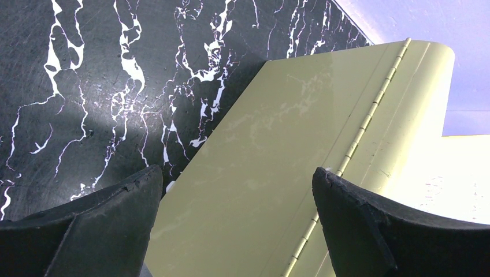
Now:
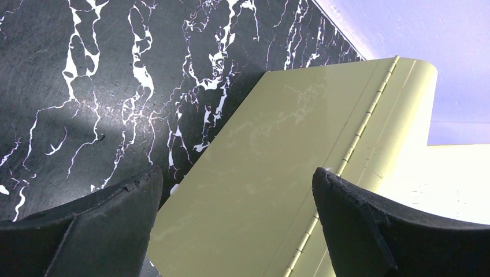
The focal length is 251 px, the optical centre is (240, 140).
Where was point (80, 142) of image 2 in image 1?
[67, 139]
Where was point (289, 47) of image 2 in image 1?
[292, 33]
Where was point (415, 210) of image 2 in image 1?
on the gripper
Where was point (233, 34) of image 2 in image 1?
[230, 22]
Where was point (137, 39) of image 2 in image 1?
[124, 29]
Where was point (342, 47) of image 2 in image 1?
[350, 33]
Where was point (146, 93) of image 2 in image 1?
[137, 87]
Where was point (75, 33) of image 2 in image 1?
[56, 23]
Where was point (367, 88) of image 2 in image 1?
[374, 75]
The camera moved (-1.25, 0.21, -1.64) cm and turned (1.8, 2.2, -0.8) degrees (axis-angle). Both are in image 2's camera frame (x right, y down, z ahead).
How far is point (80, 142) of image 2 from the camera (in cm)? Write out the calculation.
Same point in image 1: (67, 139)
Lens distortion: small
With the camera's turn undone = (67, 139) rotated by (-1.8, -2.2, 0.8) degrees = (52, 144)
Disparity in x = 52 - 80 = -28 px
Pixels from centre = 52 - 240 = -188 px
Depth = (focal length * move right - pixels from centre * move ahead) / disparity = (251 * (-1.25) - (-188) * (-1.64)) / (-28) = (-313.75 - 308.32) / (-28) = -622.07 / (-28) = 22.2 cm
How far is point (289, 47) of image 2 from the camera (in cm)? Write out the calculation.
Same point in image 1: (292, 33)
Lens distortion: small
With the camera's turn undone = (292, 33) rotated by (-1.8, -2.2, 0.8) degrees = (283, 44)
Disparity in x = 283 - 289 = -6 px, too small to triangulate
Depth ≈ 38.8 cm
